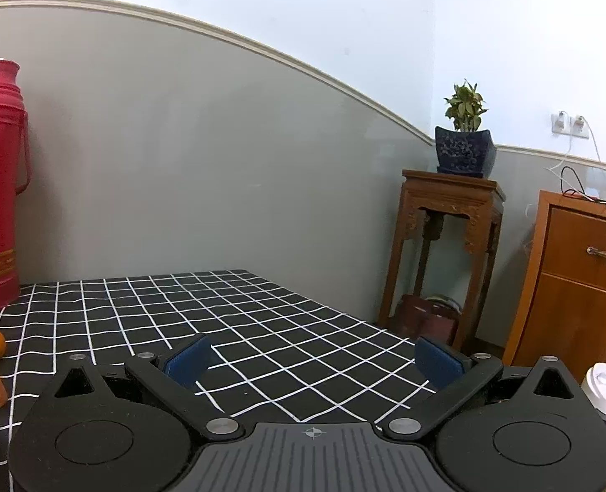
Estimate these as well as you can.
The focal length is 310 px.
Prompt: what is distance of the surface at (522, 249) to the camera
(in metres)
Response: About 0.96 metres.

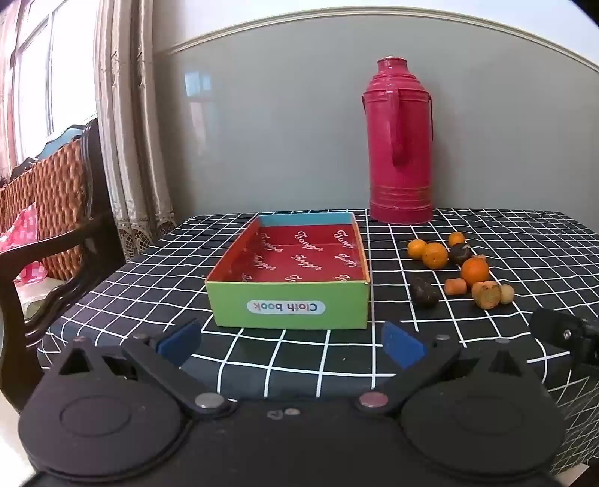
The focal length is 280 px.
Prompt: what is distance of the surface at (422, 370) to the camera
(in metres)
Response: About 0.07 metres.

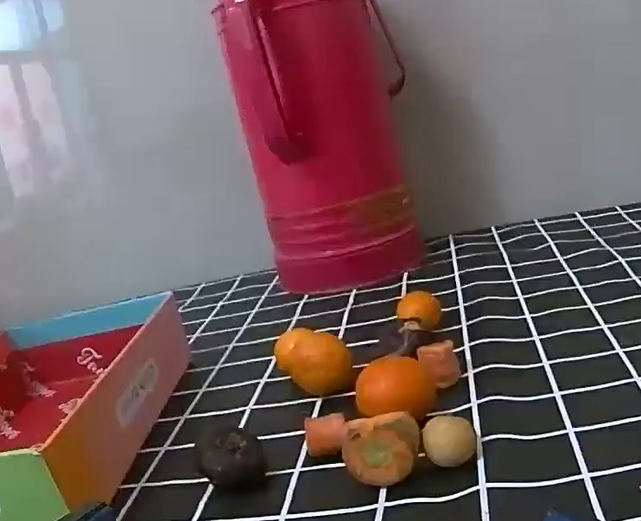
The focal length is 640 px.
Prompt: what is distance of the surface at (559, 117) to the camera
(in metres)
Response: About 0.64 metres.

